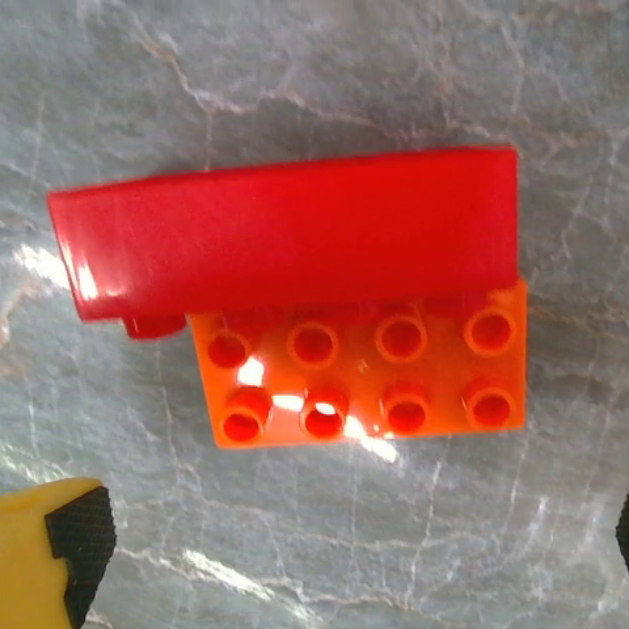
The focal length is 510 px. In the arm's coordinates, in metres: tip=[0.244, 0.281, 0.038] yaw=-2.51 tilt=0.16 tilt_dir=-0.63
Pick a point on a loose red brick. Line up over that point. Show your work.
Loose red brick: pixel (294, 229)
Where the gripper would land: (369, 437)
Gap right in the image ≈ -0.009 m
Gap up in the image ≈ 0.051 m
Image right, in the arm's axes = (cos(yaw), sin(yaw)) = (cos(-2.51), sin(-2.51)) = (-0.807, -0.590)
Image up, in the arm's axes = (-sin(yaw), cos(yaw)) = (0.590, -0.807)
Move = gap right * image right + gap up * image up = -0.009 * (-0.807, -0.590) + 0.051 * (0.590, -0.807) = (0.037, -0.036) m
Goal = tip + move = (0.244, 0.281) + (0.037, -0.036) = (0.281, 0.245) m
Length of the move = sqrt(0.037^2 + (-0.036)^2) = 0.052 m
Lined up before the move (within 0.02 m)? 0.052 >= 0.02, so no
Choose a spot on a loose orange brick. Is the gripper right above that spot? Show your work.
Loose orange brick: pixel (364, 374)
Where the gripper would land: (369, 437)
Gap right in the image ≈ 0.000 m
Gap up in the image ≈ 0.020 m
Image right, in the arm's axes = (cos(yaw), sin(yaw)) = (cos(-2.51), sin(-2.51)) = (-0.807, -0.590)
Image up, in the arm's axes = (-sin(yaw), cos(yaw)) = (0.590, -0.807)
Move = gap right * image right + gap up * image up = 0.000 * (-0.807, -0.590) + 0.020 * (0.590, -0.807) = (0.012, -0.016) m
Goal = tip + move = (0.244, 0.281) + (0.012, -0.016) = (0.256, 0.265) m
Length of the move = sqrt(0.012^2 + (-0.016)^2) = 0.02000 m
Lined up (within 0.02 m)? 0.02000 >= 0.02, so no
